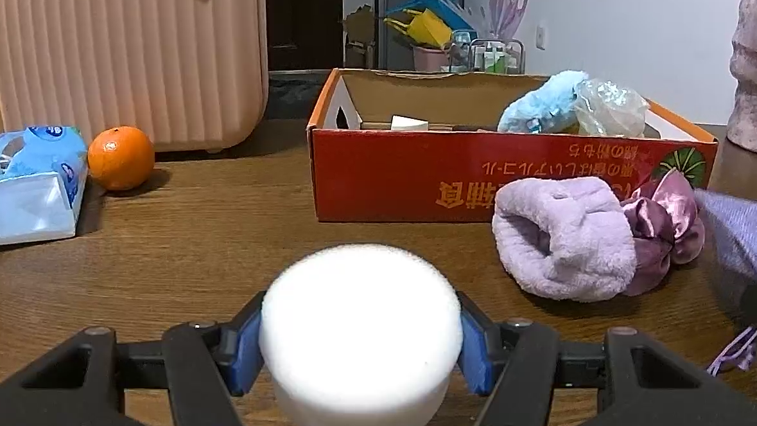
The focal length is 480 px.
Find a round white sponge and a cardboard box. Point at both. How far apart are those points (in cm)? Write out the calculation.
Round white sponge: pixel (359, 339), depth ≈ 11.5 cm
Cardboard box: pixel (370, 174), depth ≈ 32.7 cm
Difference across the image ≈ 4.6 cm
Depth difference = 32.7 - 11.5 = 21.2 cm
Total distance = √(difference across the image² + depth difference²) = √(4.6² + 21.2²) = 21.7 cm
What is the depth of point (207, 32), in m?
0.409
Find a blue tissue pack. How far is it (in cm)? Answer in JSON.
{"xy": [24, 200], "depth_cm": 29.1}
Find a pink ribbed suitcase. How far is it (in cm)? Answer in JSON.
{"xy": [139, 20], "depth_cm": 39.6}
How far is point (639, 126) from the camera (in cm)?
31.1
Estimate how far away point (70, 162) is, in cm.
33.6
